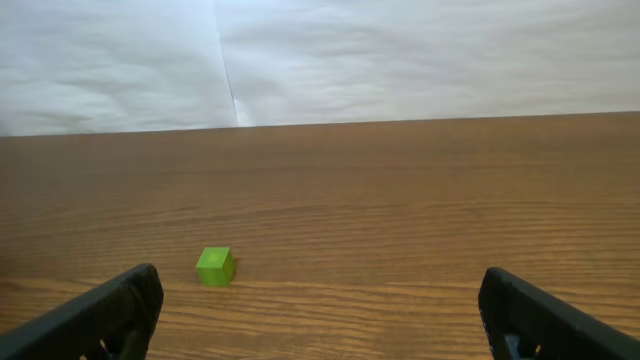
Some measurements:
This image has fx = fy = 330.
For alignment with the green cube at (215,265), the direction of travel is left.
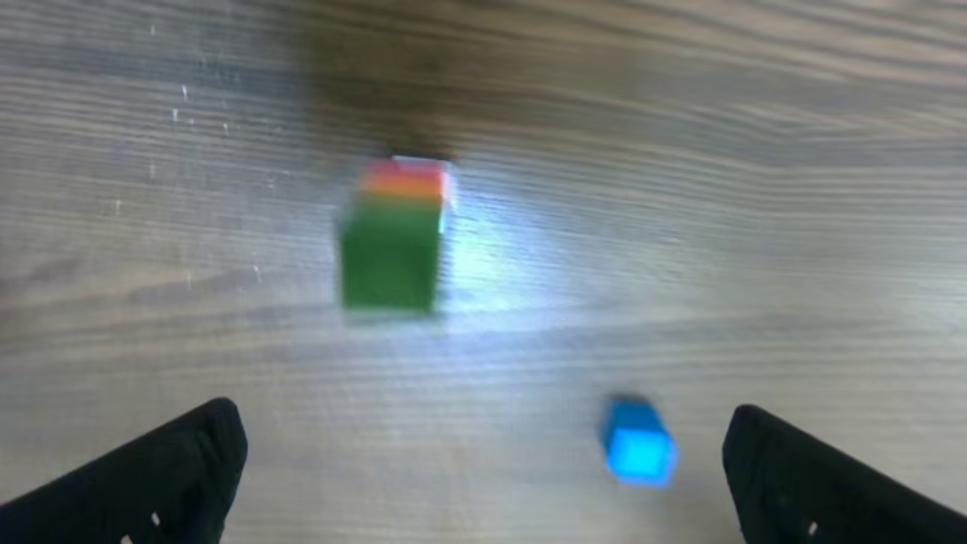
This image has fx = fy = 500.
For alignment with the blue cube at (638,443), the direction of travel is right.
